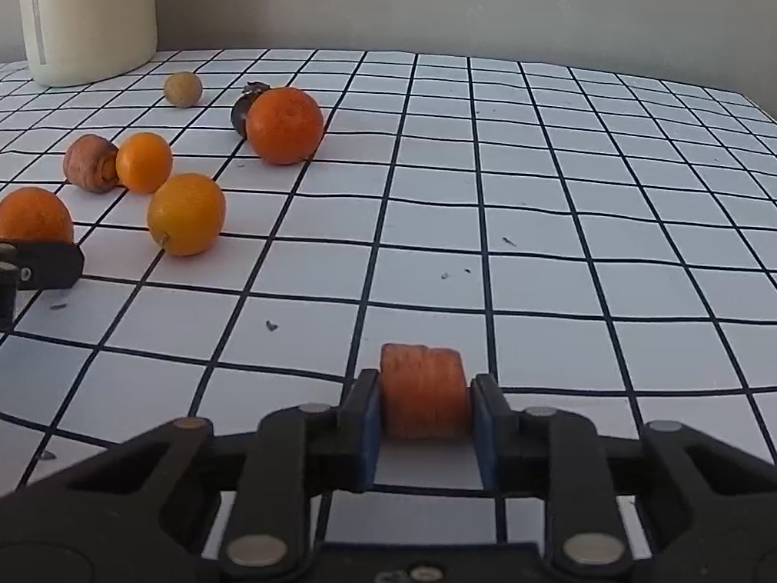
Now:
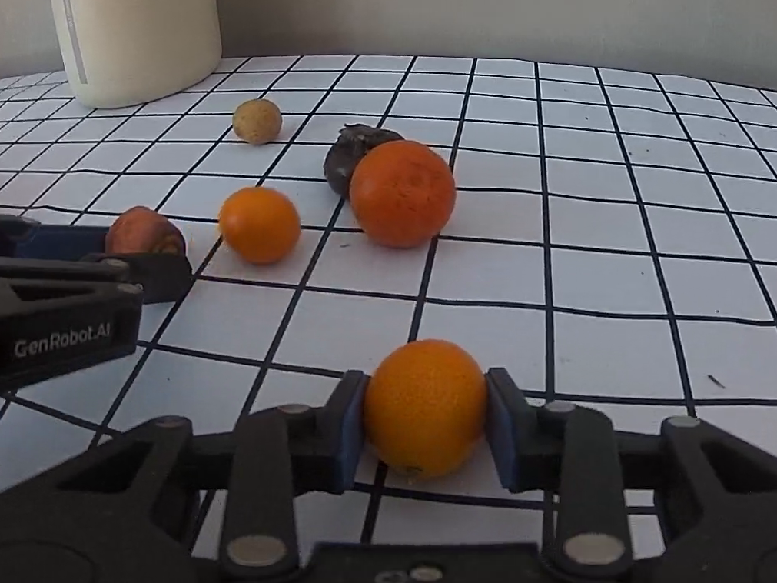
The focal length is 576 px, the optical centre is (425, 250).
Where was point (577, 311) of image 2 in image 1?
[408, 202]
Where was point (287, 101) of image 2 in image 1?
[208, 80]
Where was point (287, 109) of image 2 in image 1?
[208, 85]
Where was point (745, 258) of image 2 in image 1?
[558, 176]
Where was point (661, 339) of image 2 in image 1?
[471, 219]
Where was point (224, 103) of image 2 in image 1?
[157, 82]
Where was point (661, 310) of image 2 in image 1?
[475, 203]
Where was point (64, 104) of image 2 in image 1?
[22, 84]
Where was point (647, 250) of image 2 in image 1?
[474, 169]
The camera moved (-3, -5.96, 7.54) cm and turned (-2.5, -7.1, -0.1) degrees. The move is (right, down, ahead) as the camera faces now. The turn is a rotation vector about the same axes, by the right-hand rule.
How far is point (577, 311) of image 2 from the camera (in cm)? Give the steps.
Same point in image 1: (408, 202)
Lens distortion: small
Corrected for the turn = (408, 202) rotated by (2.5, 7.1, 0.1) degrees = (480, 176)
Disparity in y = 176 - 311 = -135 px
Pixels from centre = 176 - 250 = -74 px
Depth = (focal length × move down - pixels from centre × move ahead) / disparity = (576 × (-5.96) - (-74) × 7.54) / (-135) = (-3432.96 - (-557.96)) / (-135) = -2875 / (-135) = 21.3 cm
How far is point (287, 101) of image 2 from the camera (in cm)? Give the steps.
Same point in image 1: (208, 80)
Lens distortion: too large to triangulate
Estimated depth ≈ 37.6 cm
